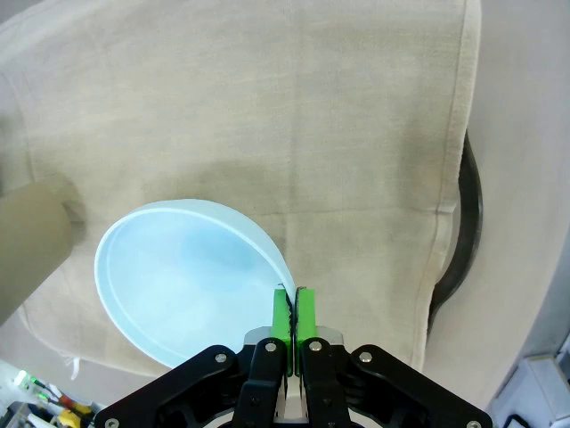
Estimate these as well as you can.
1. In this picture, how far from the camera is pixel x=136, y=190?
207 mm.
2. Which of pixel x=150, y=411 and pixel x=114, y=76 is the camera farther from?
Pixel x=114, y=76.
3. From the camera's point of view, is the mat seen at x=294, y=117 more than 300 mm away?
No.
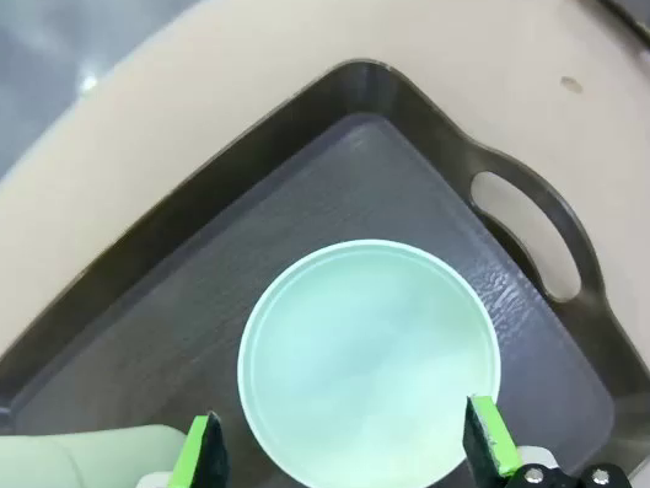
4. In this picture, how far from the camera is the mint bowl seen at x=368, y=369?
216 mm.
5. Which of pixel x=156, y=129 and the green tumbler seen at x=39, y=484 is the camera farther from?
Pixel x=156, y=129.
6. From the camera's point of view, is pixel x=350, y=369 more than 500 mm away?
No.
